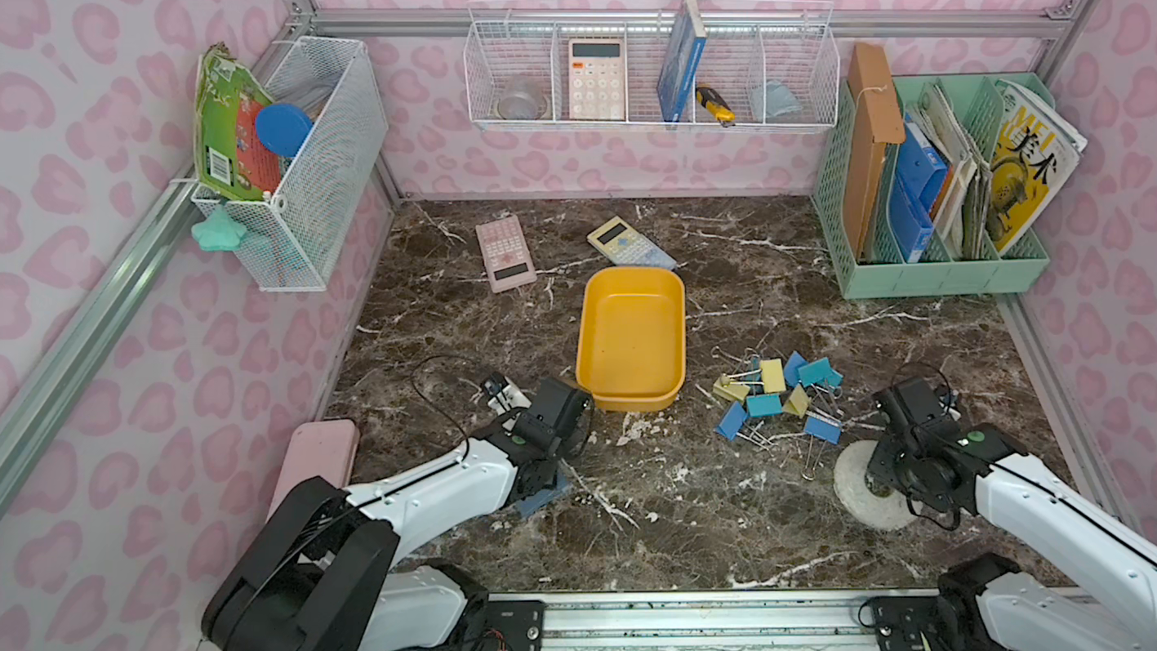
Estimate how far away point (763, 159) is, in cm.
121.7
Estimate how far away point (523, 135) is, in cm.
116.8
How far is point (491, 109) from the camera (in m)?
0.993
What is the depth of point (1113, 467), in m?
0.923
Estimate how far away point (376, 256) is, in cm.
119.8
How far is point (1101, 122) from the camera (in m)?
0.947
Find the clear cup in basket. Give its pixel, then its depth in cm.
(513, 106), 98.0 cm
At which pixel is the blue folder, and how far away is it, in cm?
(919, 174), 98.4 cm
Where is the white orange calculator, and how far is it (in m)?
(596, 84), 0.963 m
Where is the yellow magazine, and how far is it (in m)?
(1038, 148), 0.992 m
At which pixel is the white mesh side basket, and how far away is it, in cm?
(339, 84), 83.7 cm
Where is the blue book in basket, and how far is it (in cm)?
(683, 59), 88.9 cm
